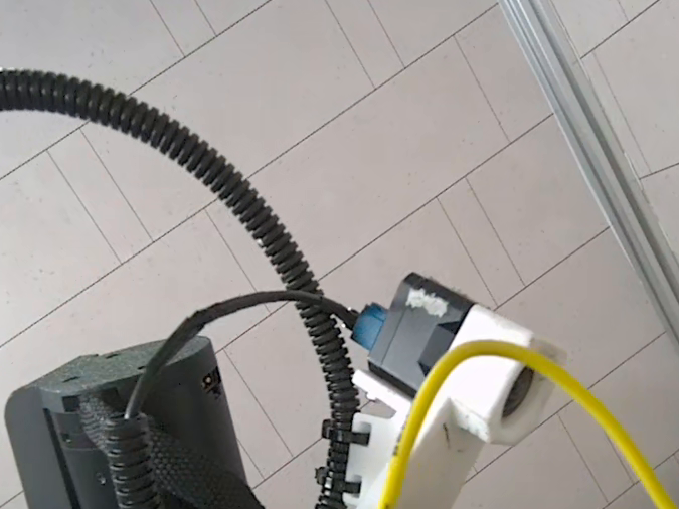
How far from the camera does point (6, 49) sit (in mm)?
698

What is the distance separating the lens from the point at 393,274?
730mm

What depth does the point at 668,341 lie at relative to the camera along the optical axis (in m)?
0.768

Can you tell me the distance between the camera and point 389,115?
746mm

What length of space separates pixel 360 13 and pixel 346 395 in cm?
62.9

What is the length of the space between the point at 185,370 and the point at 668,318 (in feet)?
2.266

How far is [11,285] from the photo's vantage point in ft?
2.183

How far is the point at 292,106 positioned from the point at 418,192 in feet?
0.505

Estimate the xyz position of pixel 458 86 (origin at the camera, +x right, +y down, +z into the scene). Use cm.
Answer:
(12.5, -15.6, 76.0)

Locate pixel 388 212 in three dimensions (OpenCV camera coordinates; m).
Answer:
(0.051, -0.033, 0.736)

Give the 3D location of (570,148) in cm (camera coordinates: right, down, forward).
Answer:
(25.2, -10.0, 77.2)

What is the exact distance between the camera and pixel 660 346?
2.512 ft

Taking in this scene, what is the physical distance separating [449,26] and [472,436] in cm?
63.2

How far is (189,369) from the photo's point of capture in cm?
21.3

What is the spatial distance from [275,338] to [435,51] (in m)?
0.326

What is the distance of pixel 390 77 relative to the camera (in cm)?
75.0

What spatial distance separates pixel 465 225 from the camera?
748 mm

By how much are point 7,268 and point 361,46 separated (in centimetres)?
40.6
